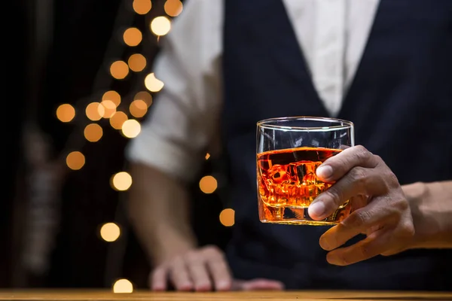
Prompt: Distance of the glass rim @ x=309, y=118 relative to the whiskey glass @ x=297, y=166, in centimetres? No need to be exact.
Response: Looks like 7 centimeters.

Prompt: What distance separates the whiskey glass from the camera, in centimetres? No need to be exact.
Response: Looks like 86 centimeters.

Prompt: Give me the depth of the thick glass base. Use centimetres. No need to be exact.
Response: Maybe 85 centimeters.

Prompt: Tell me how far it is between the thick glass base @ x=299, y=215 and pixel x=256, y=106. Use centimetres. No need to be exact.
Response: Looks like 45 centimeters.

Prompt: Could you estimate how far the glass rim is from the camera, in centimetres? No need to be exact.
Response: Looks like 91 centimeters.

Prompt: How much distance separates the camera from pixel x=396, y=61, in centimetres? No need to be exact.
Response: Roughly 121 centimeters from the viewpoint.

